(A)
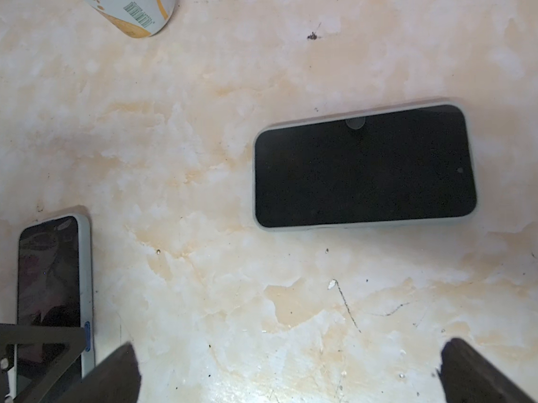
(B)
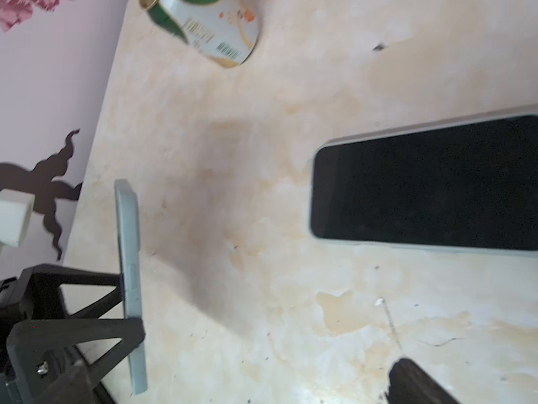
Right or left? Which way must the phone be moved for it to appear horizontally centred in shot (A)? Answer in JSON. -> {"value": "left"}
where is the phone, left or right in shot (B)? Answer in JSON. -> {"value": "right"}
